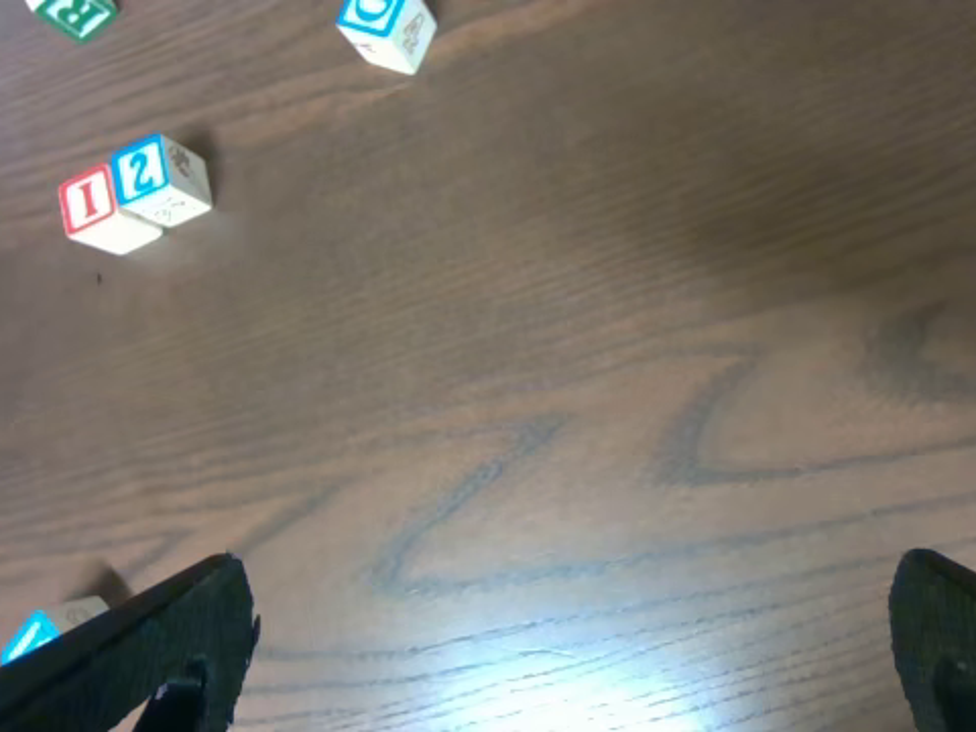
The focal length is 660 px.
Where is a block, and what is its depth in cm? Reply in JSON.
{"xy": [104, 226], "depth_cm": 31.8}
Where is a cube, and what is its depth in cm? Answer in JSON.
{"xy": [163, 184], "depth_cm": 30.8}
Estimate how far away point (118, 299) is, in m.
0.343
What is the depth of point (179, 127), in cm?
35.0
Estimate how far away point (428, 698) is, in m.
0.279
